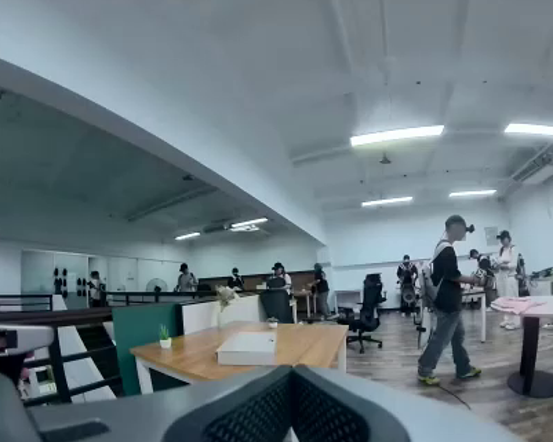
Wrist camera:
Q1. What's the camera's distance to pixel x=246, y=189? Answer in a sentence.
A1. The depth is 2.43 m.

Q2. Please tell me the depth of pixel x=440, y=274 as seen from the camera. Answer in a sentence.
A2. Pixel x=440, y=274 sits about 1.45 m away.

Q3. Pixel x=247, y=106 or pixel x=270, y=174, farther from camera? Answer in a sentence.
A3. My answer is pixel x=270, y=174.

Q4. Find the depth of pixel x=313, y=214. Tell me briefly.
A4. Roughly 5.18 m.

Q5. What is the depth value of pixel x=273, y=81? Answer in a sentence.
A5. That's 2.58 m.

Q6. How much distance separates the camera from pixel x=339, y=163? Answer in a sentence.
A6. Its depth is about 4.23 m.

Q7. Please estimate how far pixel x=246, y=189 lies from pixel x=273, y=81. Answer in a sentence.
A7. It comes to 1.50 m.

